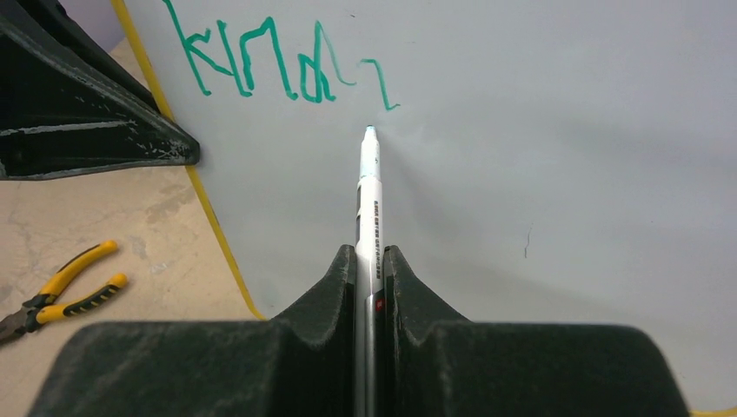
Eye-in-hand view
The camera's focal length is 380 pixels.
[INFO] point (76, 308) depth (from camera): 13.9 in.
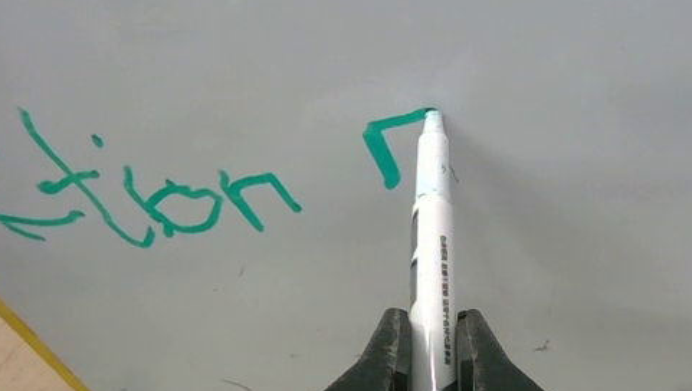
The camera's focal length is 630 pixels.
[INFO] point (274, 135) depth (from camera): 7.3 in.
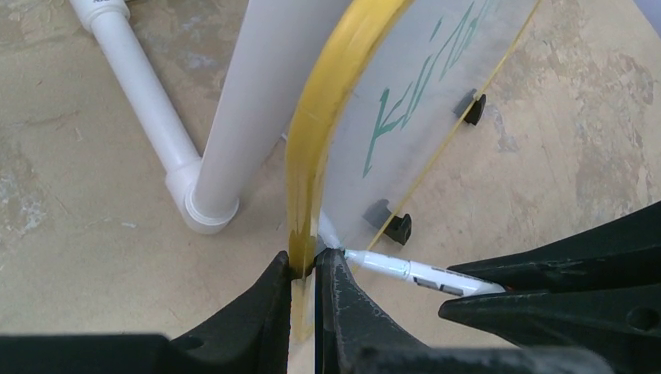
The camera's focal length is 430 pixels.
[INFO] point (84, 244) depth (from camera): 11.0 in.
